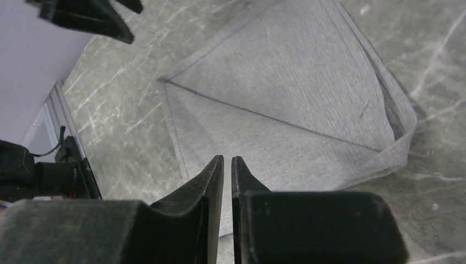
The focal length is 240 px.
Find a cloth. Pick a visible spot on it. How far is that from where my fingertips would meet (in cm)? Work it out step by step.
Where the fingertips would meet: at (228, 161), depth ≈ 14.9 cm
Cloth: at (285, 98), depth ≈ 27.2 cm
Ahead = object depth - fingertip depth = 27.2 - 14.9 = 12.3 cm
Right of the fingertips ≈ 6.1 cm
Down from the fingertips ≈ -5.5 cm
Distance = √(ahead² + right² + down²) = √(12.3² + 6.1² + (-5.5)²) = 14.8 cm
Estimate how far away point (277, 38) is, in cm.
29.2
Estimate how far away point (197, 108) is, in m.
0.34
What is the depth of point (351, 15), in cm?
25.1
